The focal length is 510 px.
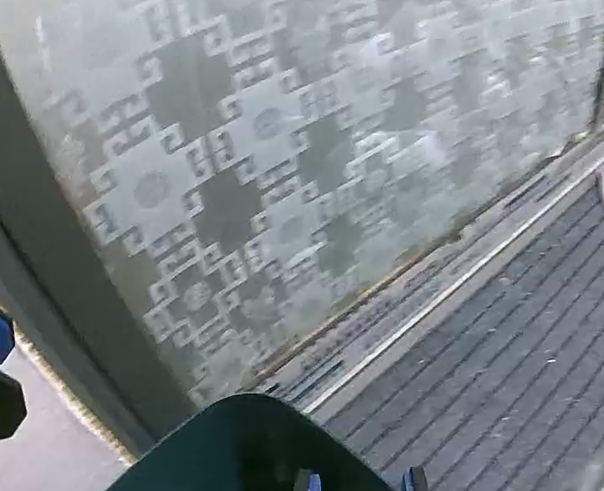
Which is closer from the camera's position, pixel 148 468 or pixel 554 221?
pixel 148 468

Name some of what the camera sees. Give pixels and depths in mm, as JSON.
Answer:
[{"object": "bin", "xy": [194, 479], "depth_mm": 399}]

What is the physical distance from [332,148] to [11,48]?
305 millimetres

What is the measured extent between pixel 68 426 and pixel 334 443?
21.2 centimetres

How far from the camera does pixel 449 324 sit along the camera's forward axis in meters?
0.752

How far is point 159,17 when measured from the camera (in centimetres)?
31.5

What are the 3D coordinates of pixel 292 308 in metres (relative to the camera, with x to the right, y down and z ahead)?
(-0.010, 0.068, 0.552)

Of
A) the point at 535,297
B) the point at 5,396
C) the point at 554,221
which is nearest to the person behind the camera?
the point at 5,396

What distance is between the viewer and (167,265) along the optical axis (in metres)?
0.418

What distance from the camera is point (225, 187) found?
1.388ft

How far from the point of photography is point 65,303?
1.154 ft

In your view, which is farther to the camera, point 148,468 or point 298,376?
point 298,376

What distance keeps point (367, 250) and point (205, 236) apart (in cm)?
22.8

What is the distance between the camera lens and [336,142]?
0.481 m

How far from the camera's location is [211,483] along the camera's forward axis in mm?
418

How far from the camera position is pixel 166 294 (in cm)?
43.0

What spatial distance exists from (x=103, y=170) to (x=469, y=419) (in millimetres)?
543

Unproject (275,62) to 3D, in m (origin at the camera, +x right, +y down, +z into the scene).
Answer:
(-0.024, -0.149, 0.395)
